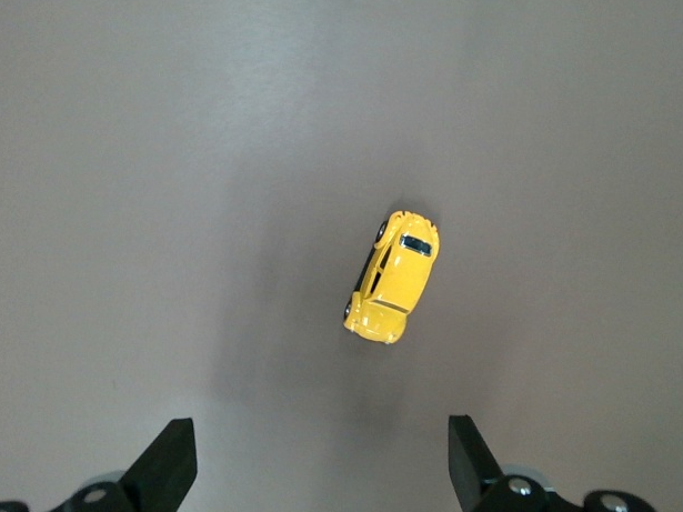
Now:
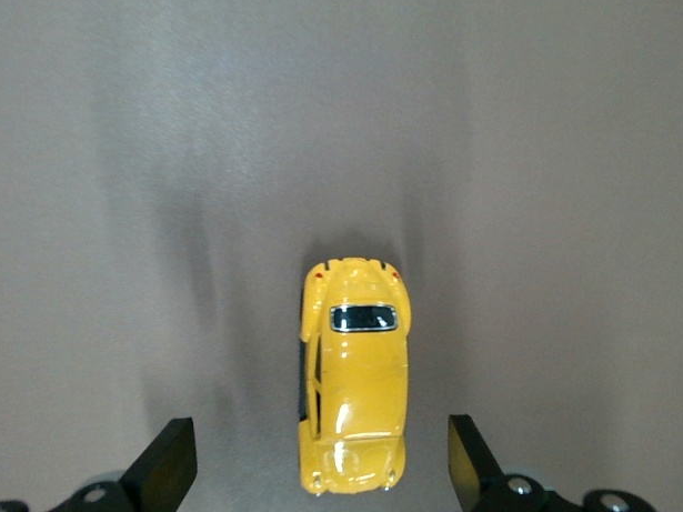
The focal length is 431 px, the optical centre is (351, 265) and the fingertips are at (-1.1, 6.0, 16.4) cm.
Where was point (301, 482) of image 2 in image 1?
[345, 321]
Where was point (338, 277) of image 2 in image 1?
[408, 220]
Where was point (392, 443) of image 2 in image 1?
[402, 317]
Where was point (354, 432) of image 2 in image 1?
[389, 300]
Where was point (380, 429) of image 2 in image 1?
[401, 304]
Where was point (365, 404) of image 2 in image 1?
[400, 287]
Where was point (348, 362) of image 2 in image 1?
[399, 263]
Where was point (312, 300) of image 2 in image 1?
[391, 226]
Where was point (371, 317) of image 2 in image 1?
[419, 245]
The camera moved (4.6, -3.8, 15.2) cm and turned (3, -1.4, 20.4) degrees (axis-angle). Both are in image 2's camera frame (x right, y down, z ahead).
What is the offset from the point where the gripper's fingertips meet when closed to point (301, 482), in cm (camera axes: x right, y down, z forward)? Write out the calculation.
In image 1: (345, 321)
Lens distortion: small
Corrected for the turn = (345, 321) rotated by (-3, 1.4, -20.4) degrees = (379, 340)
Shift in y = 340 − 482 = -142 px
Pixels from centre = 340 − 265 = 75 px
Depth = (focal length × move down − pixels from centre × move ahead) ÷ shift = (431 × (-3.8) − 75 × 15.2) ÷ (-142) = (-1637.8 − 1140) ÷ (-142) = -2777.8 ÷ (-142) = 19.6 cm
Right of the camera = (x − centre x) × depth ÷ focal length = (301 − 351) × 19.6 ÷ 431 = -2.3 cm
Down from the camera = (y − centre y) × depth ÷ focal length = (482 − 265) × 19.6 ÷ 431 = 9.9 cm
From the fingertips = (right, down, depth) − fingertips = (-2.3, 9.9, 19.6) − (-1.1, 6.0, 16.4) = (-1.2, 3.9, 3.2) cm
Between the fingers? no
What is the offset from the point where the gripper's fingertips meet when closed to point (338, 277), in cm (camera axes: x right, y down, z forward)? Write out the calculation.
In image 1: (408, 220)
Lens distortion: small
Corrected for the turn = (408, 220) rotated by (-3, 1.4, -20.4) degrees = (403, 223)
Shift in x = 403 − 338 = 65 px
Pixels from centre = 403 − 351 = 52 px
Depth = (focal length × move right − pixels from centre × move ahead) ÷ shift = (431 × 4.6 − 52 × 15.2) ÷ 65 = (1982.6 − 790.4) ÷ 65 = 1192.2 ÷ 65 = 18.3 cm
Right of the camera = (x − centre x) × depth ÷ focal length = (338 − 351) × 18.3 ÷ 431 = -0.6 cm
Down from the camera = (y − centre y) × depth ÷ focal length = (277 − 265) × 18.3 ÷ 431 = 0.5 cm
From the fingertips = (right, down, depth) − fingertips = (-0.6, 0.5, 18.3) − (-1.1, 6.0, 16.4) = (0.5, -5.5, 1.9) cm
Between the fingers? no
